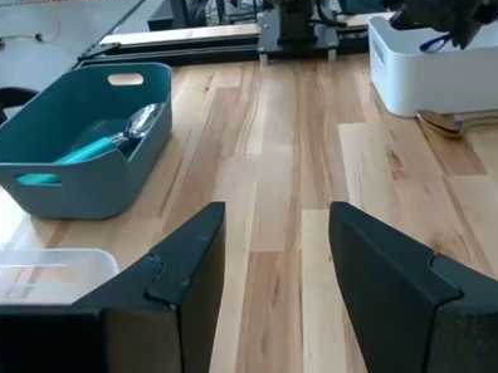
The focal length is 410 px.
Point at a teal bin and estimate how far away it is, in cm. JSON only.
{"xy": [79, 111], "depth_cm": 52.1}
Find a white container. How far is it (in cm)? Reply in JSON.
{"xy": [496, 75], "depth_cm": 43.4}
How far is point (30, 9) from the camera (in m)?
4.63
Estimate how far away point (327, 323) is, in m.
0.28
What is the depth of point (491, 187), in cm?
36.7
